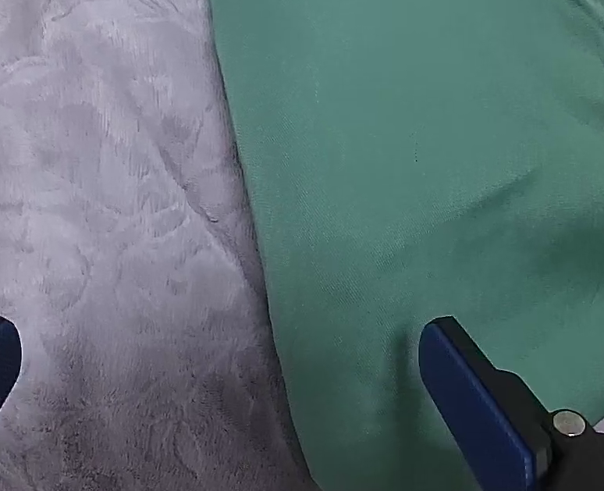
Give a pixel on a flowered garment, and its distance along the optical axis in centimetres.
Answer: Not found
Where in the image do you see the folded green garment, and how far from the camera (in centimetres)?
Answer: [433, 84], 14.0 cm
